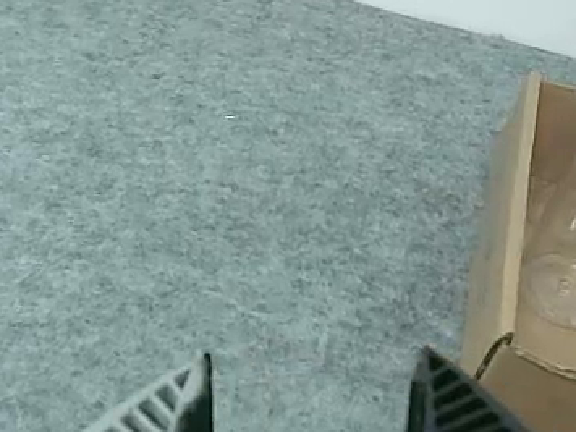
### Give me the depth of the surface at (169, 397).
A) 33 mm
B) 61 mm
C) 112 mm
C

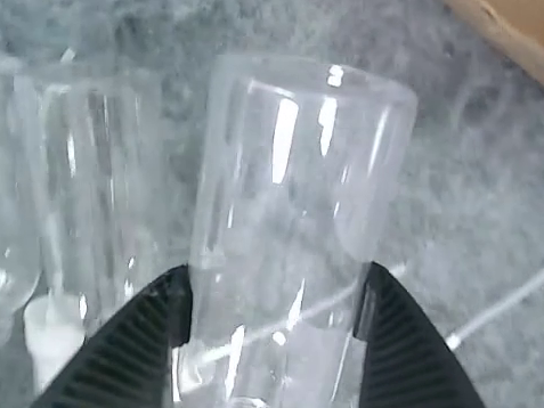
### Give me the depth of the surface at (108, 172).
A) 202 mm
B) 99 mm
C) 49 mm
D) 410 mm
A

